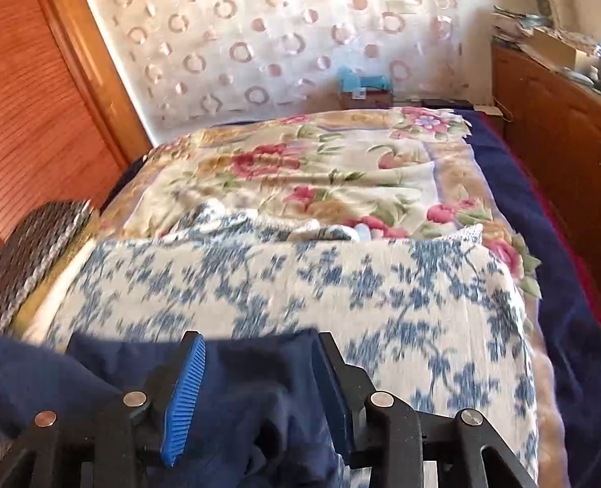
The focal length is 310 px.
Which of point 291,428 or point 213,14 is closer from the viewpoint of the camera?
point 291,428

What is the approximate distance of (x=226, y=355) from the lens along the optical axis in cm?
22.4

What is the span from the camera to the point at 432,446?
6.6 cm

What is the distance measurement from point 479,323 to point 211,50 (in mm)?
2012

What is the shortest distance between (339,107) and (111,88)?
59.29 inches

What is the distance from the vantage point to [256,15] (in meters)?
1.46

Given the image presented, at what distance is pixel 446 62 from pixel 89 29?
7.283 feet

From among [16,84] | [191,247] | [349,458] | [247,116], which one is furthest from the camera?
[247,116]

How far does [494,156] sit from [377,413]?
101.6 centimetres

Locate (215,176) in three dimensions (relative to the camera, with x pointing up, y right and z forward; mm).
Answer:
(232, -284, 1025)

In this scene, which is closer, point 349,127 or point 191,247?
point 191,247

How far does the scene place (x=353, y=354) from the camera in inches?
8.70

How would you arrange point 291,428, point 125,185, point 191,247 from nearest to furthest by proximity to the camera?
point 291,428 → point 191,247 → point 125,185

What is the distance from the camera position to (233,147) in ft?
3.77

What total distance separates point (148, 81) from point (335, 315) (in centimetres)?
222.3

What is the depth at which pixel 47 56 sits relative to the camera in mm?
724

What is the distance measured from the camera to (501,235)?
605 mm

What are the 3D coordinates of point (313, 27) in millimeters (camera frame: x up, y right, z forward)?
(1232, 119, 1496)

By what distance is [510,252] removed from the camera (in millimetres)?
566

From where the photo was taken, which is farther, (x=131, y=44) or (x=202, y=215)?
(x=131, y=44)

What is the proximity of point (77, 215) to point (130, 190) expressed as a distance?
0.74 meters

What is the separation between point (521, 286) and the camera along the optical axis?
1.654 feet

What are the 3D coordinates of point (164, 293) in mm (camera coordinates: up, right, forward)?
(-51, -140, 304)
